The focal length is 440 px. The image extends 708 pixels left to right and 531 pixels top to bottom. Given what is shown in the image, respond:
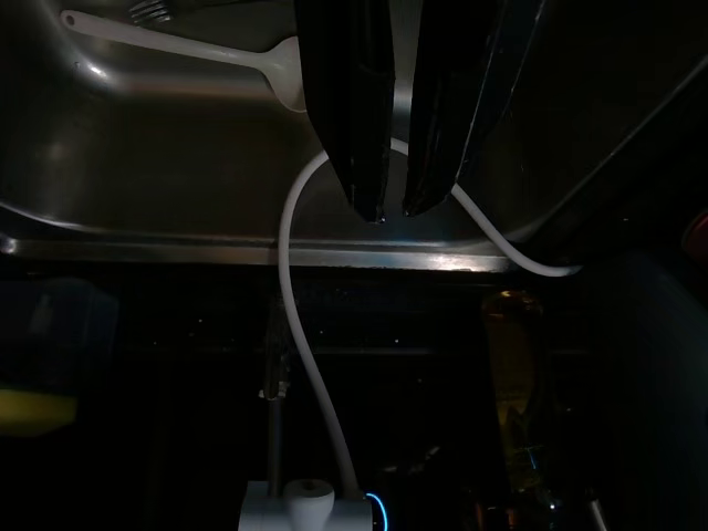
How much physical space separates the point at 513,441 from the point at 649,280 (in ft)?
0.713

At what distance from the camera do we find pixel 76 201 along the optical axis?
0.439 meters

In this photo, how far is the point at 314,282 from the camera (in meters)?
0.510

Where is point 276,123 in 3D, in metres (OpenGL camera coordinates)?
(-0.090, 0.175, -0.509)

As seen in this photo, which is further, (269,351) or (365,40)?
(269,351)

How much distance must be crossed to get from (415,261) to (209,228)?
22.4 centimetres

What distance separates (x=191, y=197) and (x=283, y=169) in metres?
0.105

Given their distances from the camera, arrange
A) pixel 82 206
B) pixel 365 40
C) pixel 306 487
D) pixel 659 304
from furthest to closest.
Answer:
1. pixel 82 206
2. pixel 659 304
3. pixel 306 487
4. pixel 365 40

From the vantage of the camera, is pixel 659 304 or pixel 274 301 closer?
pixel 659 304

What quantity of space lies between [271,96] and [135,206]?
197 millimetres

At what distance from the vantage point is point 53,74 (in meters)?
0.438

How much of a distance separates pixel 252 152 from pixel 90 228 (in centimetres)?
18.7

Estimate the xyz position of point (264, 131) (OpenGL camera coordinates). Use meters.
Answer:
(-0.103, 0.164, -0.505)

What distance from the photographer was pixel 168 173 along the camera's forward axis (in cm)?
47.5

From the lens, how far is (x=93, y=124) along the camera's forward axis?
46.7cm

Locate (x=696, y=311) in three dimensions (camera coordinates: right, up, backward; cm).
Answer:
(29.0, -3.3, -36.3)

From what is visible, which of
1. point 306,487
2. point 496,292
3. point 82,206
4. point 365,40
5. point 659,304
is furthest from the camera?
point 496,292

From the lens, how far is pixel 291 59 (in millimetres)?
474

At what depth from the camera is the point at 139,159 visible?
1.557 feet

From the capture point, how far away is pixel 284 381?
437 mm

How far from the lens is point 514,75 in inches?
2.66

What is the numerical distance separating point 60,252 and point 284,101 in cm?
29.1

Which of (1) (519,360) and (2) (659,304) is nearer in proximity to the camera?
(2) (659,304)
